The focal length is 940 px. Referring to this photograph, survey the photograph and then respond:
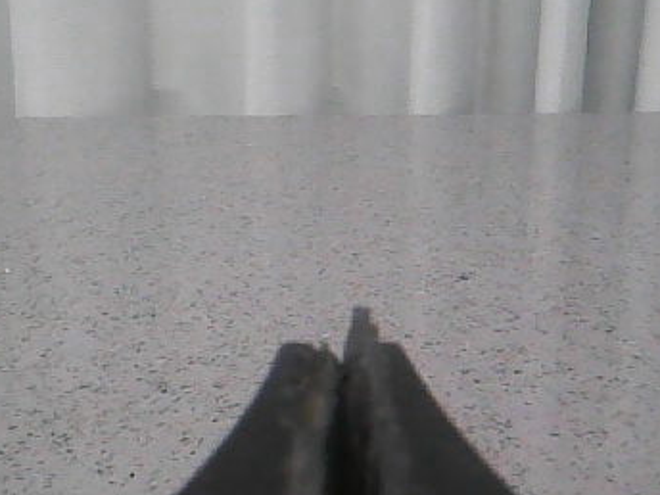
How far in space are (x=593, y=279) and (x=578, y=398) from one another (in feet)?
0.366

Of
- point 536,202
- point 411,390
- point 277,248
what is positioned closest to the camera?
point 411,390

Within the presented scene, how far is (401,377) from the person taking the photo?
0.109 metres

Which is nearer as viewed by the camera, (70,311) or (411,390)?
(411,390)

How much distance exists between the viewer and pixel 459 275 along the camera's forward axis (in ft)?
1.449

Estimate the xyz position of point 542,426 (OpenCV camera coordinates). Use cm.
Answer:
(7.1, 6.0, 31.9)

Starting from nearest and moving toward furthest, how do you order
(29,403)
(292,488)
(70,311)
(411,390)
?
(292,488), (411,390), (29,403), (70,311)

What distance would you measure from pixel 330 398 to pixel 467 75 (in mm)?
682

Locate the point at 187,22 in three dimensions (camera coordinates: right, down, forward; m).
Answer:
(-0.113, -0.179, 0.740)

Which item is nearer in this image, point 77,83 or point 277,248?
point 277,248

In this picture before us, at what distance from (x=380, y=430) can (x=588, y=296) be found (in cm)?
34.2

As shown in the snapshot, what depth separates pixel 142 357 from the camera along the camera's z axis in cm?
36.7

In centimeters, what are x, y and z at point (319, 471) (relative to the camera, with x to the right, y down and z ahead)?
(-0.1, 2.1, 8.9)

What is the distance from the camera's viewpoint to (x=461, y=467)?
88mm

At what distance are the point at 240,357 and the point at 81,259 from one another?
134 mm

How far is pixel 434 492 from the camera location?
8.3cm

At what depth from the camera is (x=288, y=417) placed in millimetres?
99

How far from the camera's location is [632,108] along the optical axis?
784mm

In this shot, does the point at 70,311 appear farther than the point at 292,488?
Yes

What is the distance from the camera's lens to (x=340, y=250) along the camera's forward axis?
470mm

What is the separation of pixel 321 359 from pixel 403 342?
265 millimetres

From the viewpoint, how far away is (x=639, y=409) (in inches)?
13.02

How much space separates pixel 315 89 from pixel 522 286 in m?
0.376
